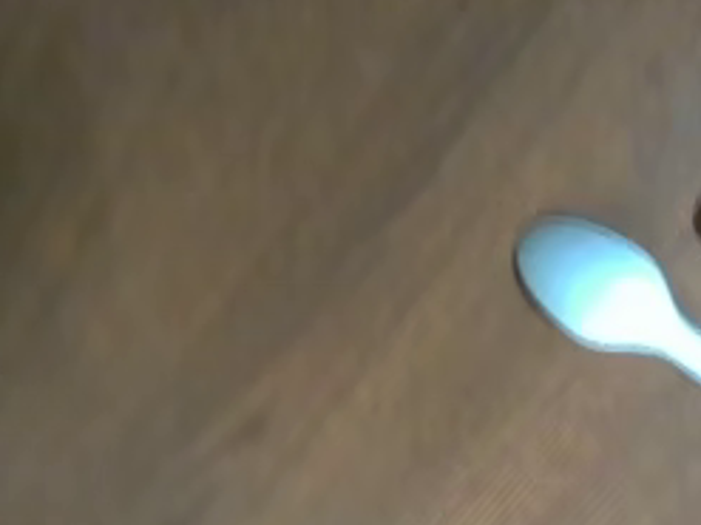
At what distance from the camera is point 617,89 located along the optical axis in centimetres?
28.5

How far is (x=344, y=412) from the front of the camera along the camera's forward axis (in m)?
0.323

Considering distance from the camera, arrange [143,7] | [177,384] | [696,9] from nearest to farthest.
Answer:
1. [696,9]
2. [143,7]
3. [177,384]

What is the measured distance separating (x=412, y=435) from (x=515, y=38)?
13.6cm

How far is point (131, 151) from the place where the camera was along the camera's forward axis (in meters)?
0.317

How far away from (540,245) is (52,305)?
17.5cm

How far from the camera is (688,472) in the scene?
30.6 cm

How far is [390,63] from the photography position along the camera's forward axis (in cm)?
29.5

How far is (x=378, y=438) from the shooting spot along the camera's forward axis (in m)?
0.323

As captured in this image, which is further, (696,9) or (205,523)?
(205,523)

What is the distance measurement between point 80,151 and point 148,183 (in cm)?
2.6

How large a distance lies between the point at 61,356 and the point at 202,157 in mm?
94

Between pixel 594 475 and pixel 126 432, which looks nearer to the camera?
pixel 594 475

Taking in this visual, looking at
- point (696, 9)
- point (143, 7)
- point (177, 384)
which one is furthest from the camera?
point (177, 384)

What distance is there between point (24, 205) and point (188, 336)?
0.074 metres

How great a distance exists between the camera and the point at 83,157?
32.0 cm

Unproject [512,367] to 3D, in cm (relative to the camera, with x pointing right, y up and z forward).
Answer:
(5.4, -3.6, 30.9)

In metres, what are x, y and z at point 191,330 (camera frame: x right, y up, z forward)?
(-0.057, -0.025, 0.326)

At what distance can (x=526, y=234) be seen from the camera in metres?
0.297

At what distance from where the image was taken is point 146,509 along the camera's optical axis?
1.136 ft

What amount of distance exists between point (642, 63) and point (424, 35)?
66 millimetres

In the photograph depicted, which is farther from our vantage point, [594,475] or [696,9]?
[594,475]

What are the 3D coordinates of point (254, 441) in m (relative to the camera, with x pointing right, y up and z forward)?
(-0.035, -0.065, 0.332)
